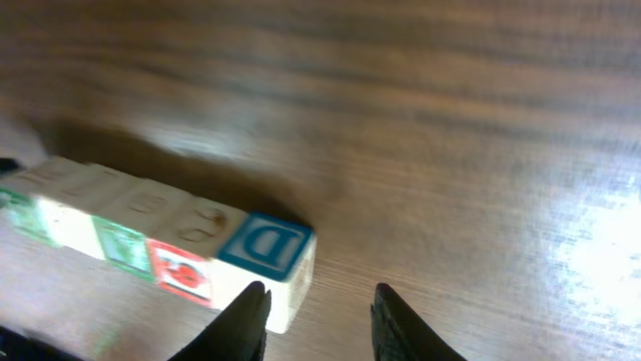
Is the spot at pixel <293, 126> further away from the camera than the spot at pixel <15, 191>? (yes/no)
No.
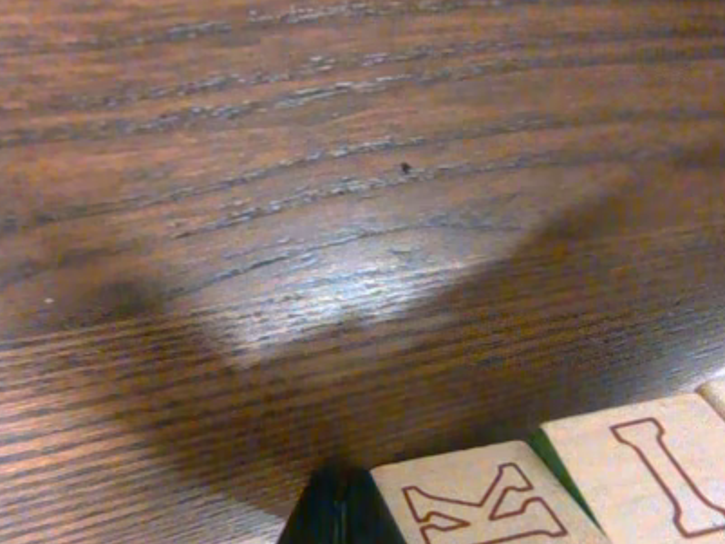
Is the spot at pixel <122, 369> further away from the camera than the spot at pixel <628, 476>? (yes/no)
No.
